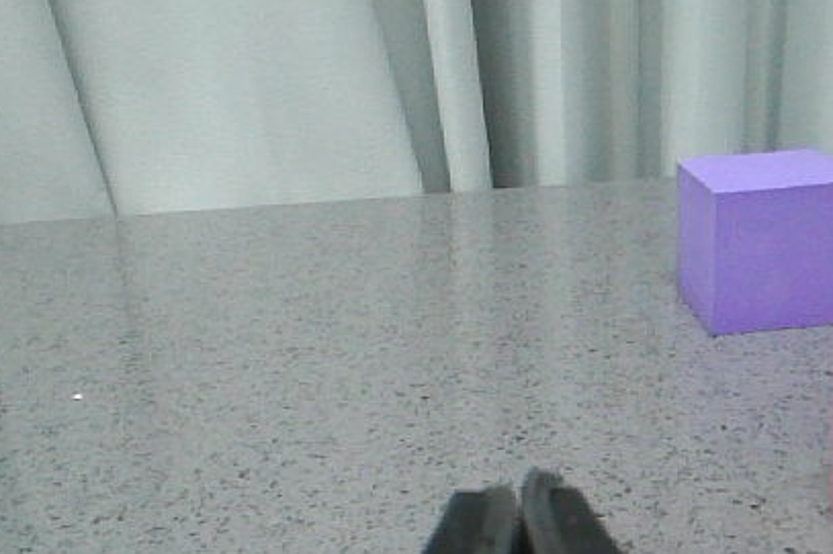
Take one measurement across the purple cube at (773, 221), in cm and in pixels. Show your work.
Physical span ≈ 7.5 cm
Edge pixels: (772, 154), (775, 328)
Span in pixels = √((775 − 772)² + (328 − 154)²) = 174 px
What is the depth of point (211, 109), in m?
0.631
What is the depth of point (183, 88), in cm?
62.6
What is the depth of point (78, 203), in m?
0.641
